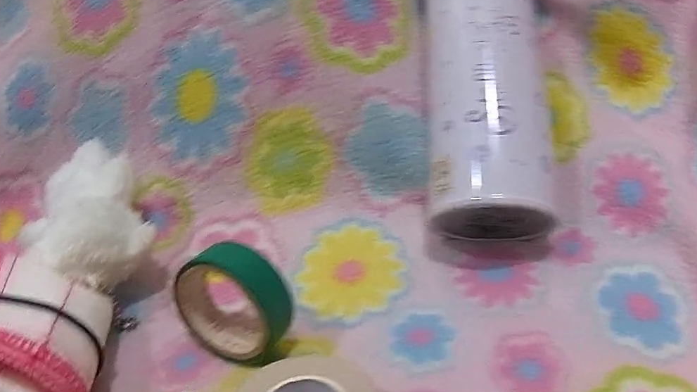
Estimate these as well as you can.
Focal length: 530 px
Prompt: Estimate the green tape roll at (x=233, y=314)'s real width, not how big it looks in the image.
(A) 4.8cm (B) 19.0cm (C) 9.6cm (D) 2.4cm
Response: A

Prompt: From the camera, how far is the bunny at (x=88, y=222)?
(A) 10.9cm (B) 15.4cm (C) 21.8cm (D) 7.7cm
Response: C

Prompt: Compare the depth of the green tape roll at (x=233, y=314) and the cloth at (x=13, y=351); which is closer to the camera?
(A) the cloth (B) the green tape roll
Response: A

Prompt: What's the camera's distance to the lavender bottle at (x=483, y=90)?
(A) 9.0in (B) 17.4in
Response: A

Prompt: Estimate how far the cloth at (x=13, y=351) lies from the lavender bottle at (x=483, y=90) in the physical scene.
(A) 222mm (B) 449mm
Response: A

